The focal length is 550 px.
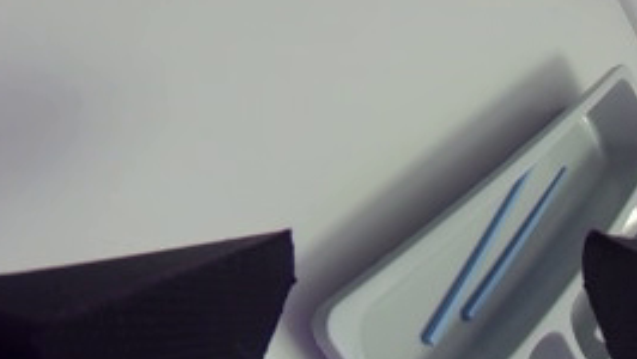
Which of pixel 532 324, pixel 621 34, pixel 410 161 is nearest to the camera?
pixel 532 324

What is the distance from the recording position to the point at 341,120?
11.81 inches

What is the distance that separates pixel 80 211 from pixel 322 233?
12.0cm

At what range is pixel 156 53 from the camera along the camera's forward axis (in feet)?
0.816

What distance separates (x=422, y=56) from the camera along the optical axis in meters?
0.352

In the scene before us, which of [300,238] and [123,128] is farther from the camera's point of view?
[300,238]

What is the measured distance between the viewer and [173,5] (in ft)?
0.851

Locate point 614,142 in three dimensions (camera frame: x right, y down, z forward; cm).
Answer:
(26.2, -2.9, 43.4)

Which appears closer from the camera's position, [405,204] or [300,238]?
[300,238]

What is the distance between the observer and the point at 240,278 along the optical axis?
0.302ft

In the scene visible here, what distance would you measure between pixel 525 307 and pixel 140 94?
0.796 feet

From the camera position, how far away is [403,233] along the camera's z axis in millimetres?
304

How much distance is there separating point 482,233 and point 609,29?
37.5cm

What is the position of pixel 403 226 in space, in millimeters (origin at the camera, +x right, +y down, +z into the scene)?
(47, 27, 305)

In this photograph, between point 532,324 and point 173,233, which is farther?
point 532,324

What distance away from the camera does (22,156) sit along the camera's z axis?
0.668 ft

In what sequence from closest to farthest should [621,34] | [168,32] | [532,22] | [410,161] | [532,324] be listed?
[168,32] → [532,324] → [410,161] → [532,22] → [621,34]

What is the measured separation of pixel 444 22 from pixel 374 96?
10.2 centimetres

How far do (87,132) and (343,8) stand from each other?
17.7cm

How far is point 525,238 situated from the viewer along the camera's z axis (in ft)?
1.156

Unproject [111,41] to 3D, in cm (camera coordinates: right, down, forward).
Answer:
(-9.9, -6.0, 23.7)

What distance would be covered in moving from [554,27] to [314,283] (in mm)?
362

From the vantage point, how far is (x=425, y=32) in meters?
0.360
